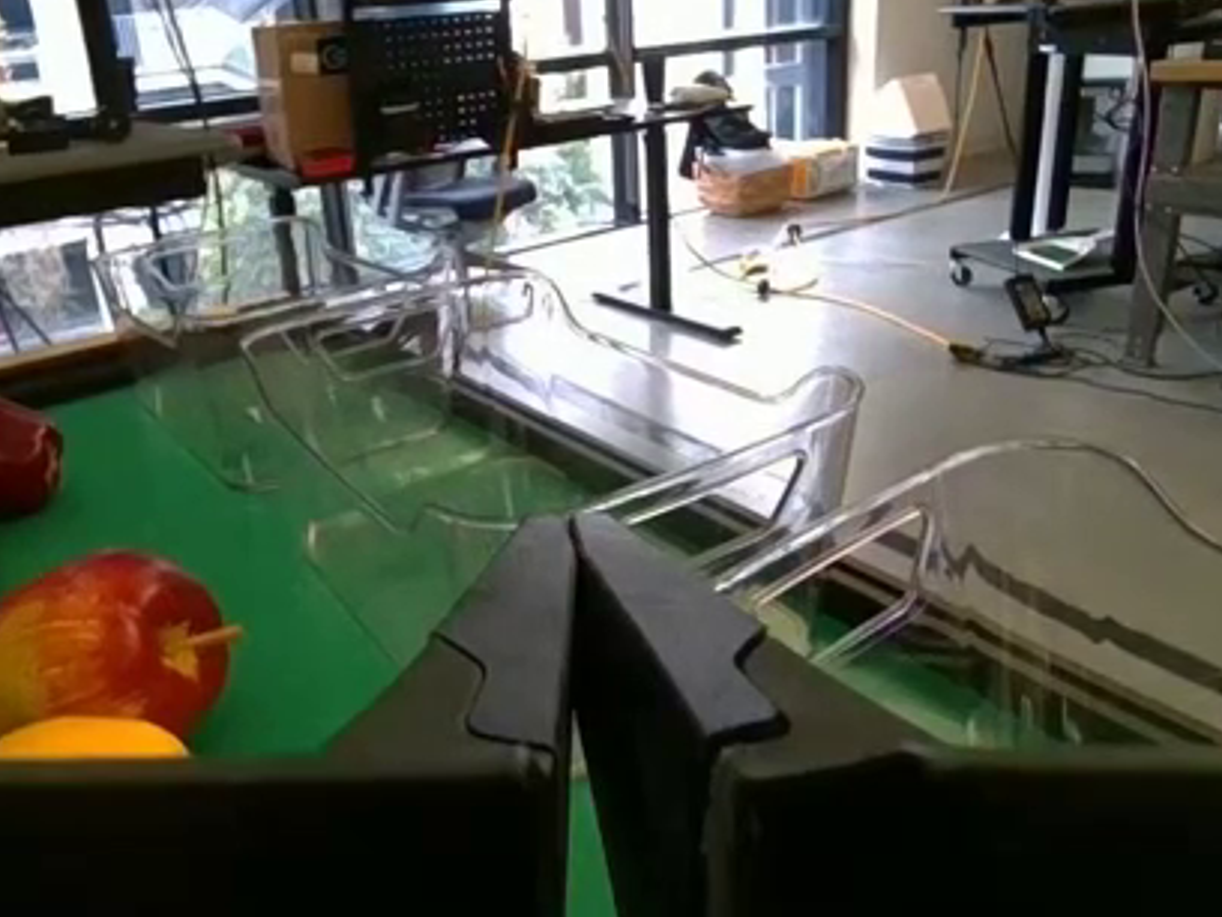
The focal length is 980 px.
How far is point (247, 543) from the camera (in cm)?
49.3
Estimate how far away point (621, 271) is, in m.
4.187
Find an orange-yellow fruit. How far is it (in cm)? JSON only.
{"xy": [67, 735], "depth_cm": 27.8}
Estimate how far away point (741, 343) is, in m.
3.364
